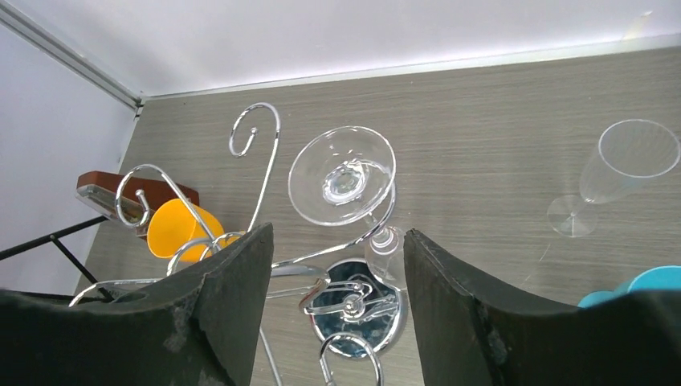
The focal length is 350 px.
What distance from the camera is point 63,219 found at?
74.3cm

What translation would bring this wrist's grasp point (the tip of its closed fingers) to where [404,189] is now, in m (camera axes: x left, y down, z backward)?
(-0.103, -0.025, -0.412)

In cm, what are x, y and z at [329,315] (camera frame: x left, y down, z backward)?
(1.9, 17.8, -51.0)

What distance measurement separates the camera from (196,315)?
71 mm

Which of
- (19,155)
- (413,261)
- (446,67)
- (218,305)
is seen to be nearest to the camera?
(218,305)

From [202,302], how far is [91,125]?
929 mm

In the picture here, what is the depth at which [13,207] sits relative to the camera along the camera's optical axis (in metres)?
0.664

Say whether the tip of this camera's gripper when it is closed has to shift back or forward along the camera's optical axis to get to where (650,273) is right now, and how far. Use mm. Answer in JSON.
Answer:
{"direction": "forward", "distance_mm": 140}

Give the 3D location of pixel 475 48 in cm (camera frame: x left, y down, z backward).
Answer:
(-23.1, -25.2, -59.9)

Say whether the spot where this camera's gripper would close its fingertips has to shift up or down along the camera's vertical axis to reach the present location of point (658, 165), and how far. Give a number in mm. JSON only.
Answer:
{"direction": "up", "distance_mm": 41}

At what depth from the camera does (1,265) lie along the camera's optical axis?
66.5 cm

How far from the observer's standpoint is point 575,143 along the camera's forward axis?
0.502 meters

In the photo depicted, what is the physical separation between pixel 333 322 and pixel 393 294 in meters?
0.096

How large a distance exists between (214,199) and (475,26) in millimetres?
561

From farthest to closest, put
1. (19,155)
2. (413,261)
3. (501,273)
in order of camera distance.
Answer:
(19,155) > (501,273) > (413,261)

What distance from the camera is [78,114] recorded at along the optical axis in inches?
30.47

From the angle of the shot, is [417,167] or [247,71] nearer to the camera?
[417,167]

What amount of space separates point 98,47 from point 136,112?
18.5 centimetres

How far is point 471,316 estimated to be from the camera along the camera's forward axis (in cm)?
7.0

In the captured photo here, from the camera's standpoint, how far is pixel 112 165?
845 mm

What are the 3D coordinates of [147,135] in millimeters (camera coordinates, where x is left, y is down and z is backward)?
(462, -139, -817)

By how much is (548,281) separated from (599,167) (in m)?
0.206

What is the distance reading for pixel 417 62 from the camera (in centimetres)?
64.2

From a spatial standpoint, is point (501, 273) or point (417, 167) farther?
point (417, 167)

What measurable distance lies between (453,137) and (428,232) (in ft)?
0.536

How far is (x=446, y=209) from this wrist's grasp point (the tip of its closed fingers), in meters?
0.412

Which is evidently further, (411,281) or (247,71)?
(247,71)
